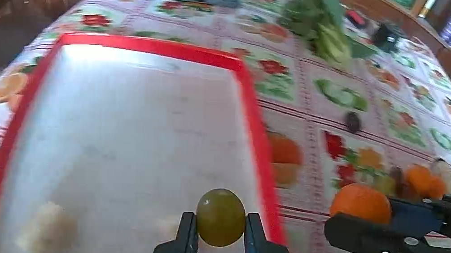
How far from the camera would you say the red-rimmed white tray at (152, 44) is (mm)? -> Maybe 263 millimetres.
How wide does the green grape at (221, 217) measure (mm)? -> Close to 21 millimetres.
